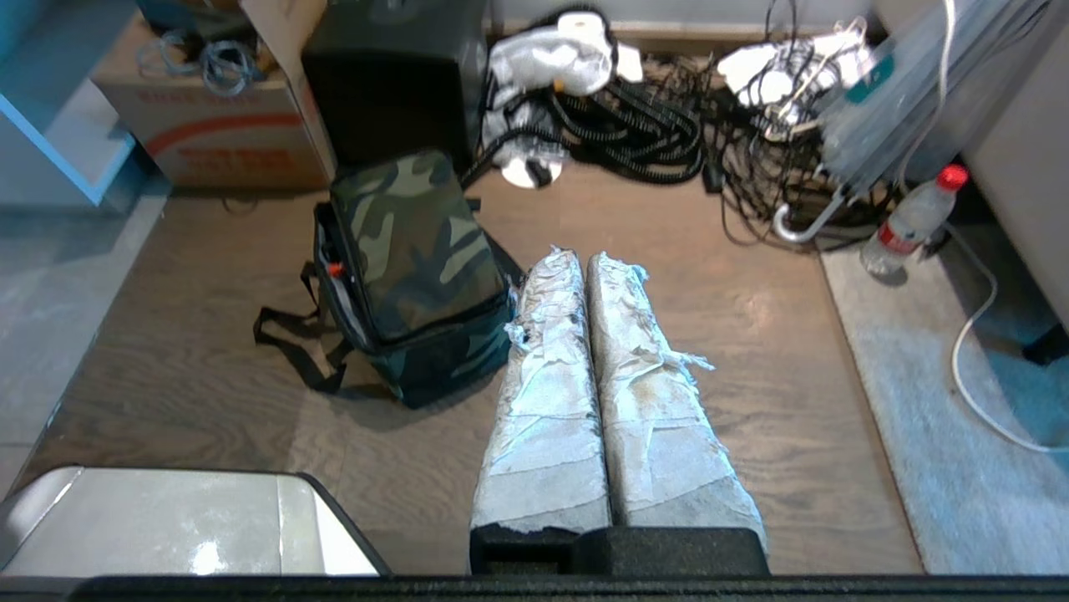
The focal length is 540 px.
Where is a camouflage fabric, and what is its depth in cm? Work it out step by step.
Location: (421, 256)
Opposite edges: (354, 264), (472, 216)
Size in the image = √((472 − 354)² + (264 − 216)²) = 127 px
Physical size ≈ 17.0 cm
Distance from the camera = focal length × physical size ÷ size in the image = 540 × 17.0 ÷ 127 = 72.3 cm
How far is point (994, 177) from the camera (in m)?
0.82
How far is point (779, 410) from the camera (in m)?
0.79
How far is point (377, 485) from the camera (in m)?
0.72
